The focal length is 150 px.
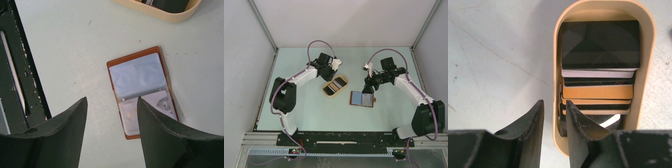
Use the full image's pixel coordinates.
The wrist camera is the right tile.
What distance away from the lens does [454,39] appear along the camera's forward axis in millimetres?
198

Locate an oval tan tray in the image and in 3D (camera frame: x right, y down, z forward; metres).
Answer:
[647,68], at (0.091, -0.016, 0.159)

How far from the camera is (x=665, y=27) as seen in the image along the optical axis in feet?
0.612

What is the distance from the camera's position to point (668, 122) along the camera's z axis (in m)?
0.224

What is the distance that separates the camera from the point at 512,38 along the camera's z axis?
0.643ft

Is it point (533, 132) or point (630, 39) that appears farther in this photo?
point (630, 39)

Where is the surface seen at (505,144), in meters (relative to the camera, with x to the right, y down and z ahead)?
(-0.016, 0.018, 0.043)

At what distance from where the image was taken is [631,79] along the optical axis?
0.181 metres

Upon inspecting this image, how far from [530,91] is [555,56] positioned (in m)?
0.079

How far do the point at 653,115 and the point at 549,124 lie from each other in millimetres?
153

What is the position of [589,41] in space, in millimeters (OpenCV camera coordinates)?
(32, -47, 168)

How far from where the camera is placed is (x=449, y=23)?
0.193m

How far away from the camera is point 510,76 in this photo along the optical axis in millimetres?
211

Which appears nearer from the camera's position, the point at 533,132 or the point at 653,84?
the point at 533,132

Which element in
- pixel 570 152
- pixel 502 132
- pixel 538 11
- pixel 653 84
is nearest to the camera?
pixel 502 132

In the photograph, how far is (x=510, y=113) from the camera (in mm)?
228

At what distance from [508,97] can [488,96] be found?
3.0 cm

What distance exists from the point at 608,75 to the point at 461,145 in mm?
169
